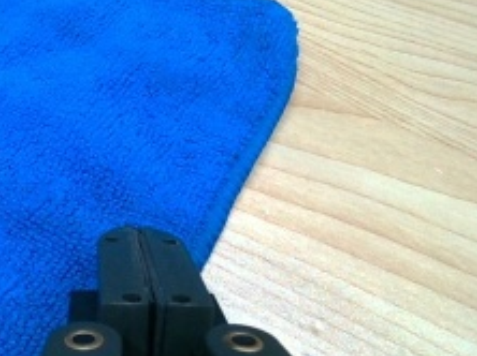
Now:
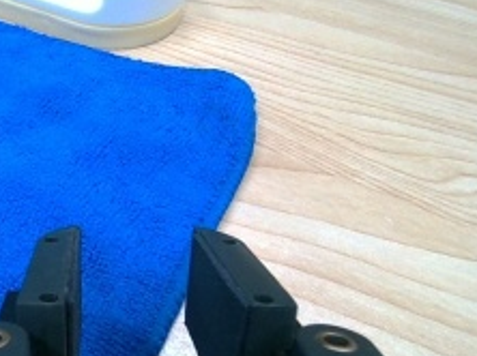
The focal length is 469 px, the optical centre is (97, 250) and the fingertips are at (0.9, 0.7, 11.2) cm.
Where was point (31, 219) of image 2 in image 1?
[49, 150]
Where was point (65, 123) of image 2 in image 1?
[87, 47]
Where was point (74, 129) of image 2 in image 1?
[96, 54]
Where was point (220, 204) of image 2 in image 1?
[257, 142]
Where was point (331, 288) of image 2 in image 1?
[373, 241]
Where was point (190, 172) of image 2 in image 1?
[224, 106]
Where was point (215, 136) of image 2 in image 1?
[254, 67]
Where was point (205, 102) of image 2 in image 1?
[243, 30]
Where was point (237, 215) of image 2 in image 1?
[272, 157]
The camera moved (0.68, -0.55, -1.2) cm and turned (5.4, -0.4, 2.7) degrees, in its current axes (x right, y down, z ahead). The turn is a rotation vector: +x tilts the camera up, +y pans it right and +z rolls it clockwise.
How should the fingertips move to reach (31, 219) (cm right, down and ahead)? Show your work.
Same point in image 1: (49, 150)
Lens distortion: small
With the camera's turn undone = (49, 150) rotated by (-5.4, 0.4, -2.7) degrees = (49, 198)
Parallax in y = 198 - 219 = -21 px
Pixels from centre = 198 - 250 = -52 px
Depth = (focal length * move down - pixels from centre * move ahead) / parallax = (469 * (-0.55) - (-52) * (-1.2)) / (-21) = (-257.95 - 62.4) / (-21) = -320.35 / (-21) = 15.3 cm
Right of the camera = (x - centre x) * depth / focal length = (31 - 97) * 15.3 / 469 = -2.2 cm
Down from the camera = (y - centre y) * depth / focal length = (219 - 250) * 15.3 / 469 = -1.0 cm
Offset = (right, down, depth) - fingertips = (-2.2, -1.0, 15.3) - (0.9, 0.7, 11.2) = (-3.1, -1.7, 4.1) cm
If I closed now, would that point be between the fingertips? no
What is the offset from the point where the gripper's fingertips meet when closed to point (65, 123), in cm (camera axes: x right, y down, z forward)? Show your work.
Same point in image 1: (87, 47)
Lens distortion: small
With the camera's turn undone = (87, 47) rotated by (-5.4, 0.4, -2.7) degrees = (82, 98)
Parallax in y = 98 - 123 = -25 px
Pixels from centre = 98 - 250 = -152 px
Depth = (focal length * move down - pixels from centre * move ahead) / parallax = (469 * (-0.55) - (-152) * (-1.2)) / (-25) = (-257.95 - 182.4) / (-25) = -440.35 / (-25) = 17.6 cm
Right of the camera = (x - centre x) * depth / focal length = (65 - 97) * 17.6 / 469 = -1.2 cm
Down from the camera = (y - centre y) * depth / focal length = (123 - 250) * 17.6 / 469 = -4.8 cm
Offset = (right, down, depth) - fingertips = (-1.2, -4.8, 17.6) - (0.9, 0.7, 11.2) = (-2.1, -5.5, 6.4) cm
If I closed now, would that point be between the fingertips? no
